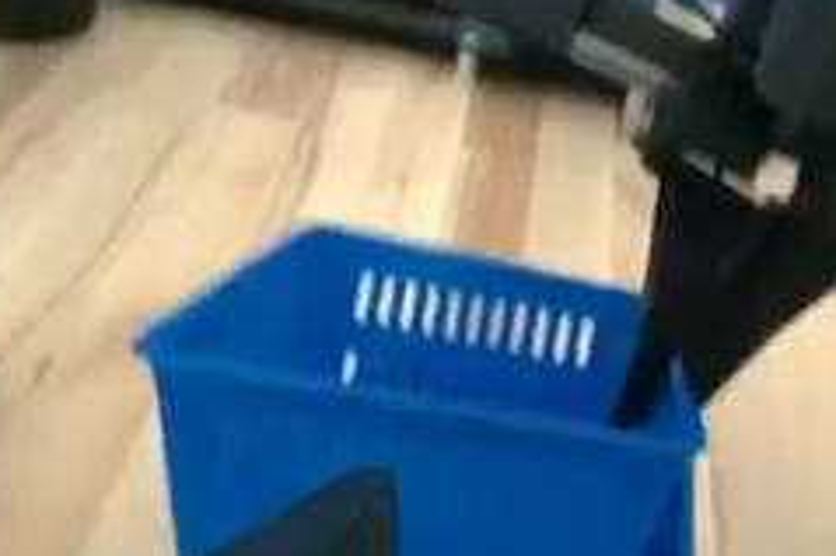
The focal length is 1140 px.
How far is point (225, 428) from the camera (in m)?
0.26
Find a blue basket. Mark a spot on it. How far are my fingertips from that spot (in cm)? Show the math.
Where the fingertips would meet: at (686, 517), depth ≈ 11.0 cm
Blue basket: at (424, 361), depth ≈ 35.6 cm
Ahead = object depth - fingertip depth = 35.6 - 11.0 = 24.6 cm
Right of the fingertips ≈ -5.9 cm
Down from the fingertips ≈ -0.6 cm
Straight-line distance = √(ahead² + right² + down²) = √(24.6² + (-5.9)² + (-0.6)²) = 25.3 cm
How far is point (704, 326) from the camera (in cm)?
26.9
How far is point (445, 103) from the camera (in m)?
0.67
